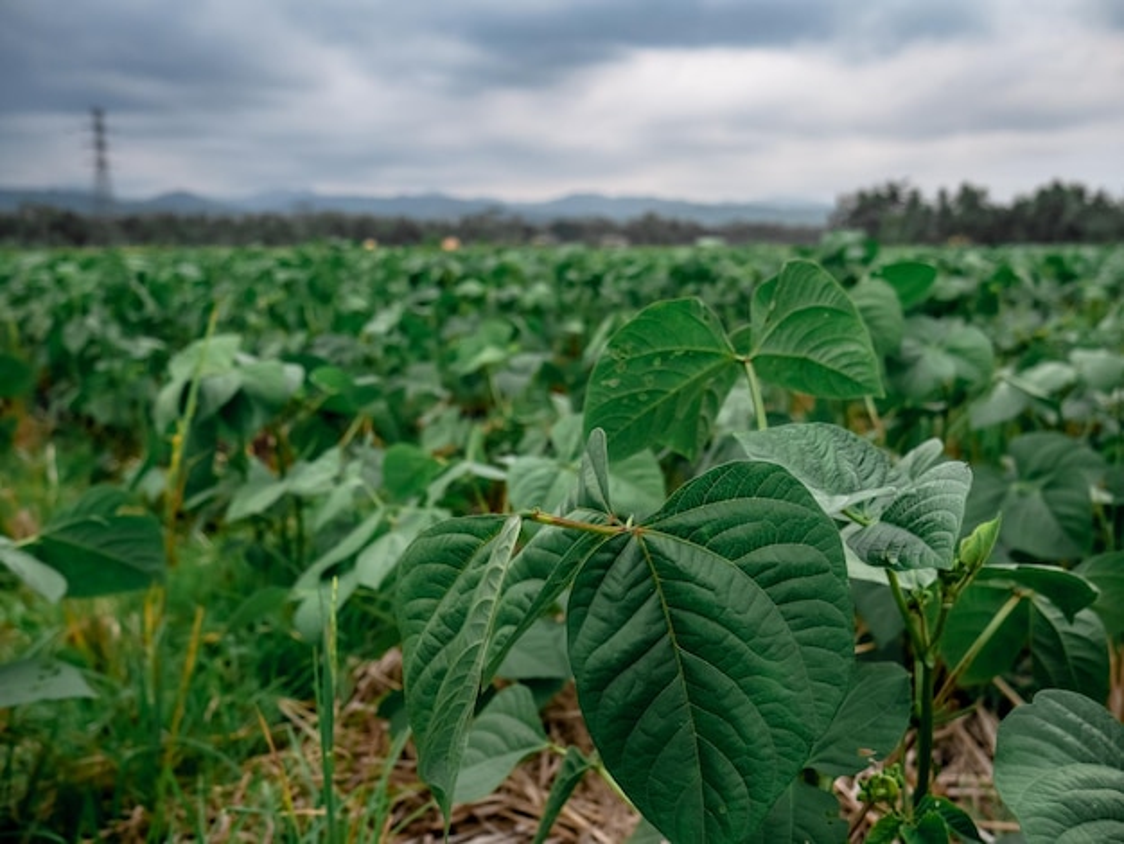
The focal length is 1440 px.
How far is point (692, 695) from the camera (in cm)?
42.9
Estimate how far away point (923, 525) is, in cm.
45.1
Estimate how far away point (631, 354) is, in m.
0.554
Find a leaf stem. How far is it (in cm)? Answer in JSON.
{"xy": [979, 645], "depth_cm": 56.0}
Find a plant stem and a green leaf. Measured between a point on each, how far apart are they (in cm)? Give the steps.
Plant stem: at (925, 724), depth ~ 51.2 cm
Green leaf: at (451, 634), depth ~ 44.5 cm
Difference across the image ~ 16.9 cm
Depth difference = 51.2 - 44.5 = 6.7 cm
Total distance = sqrt(difference across the image**2 + depth difference**2) = sqrt(16.9**2 + 6.7**2) = 18.2 cm
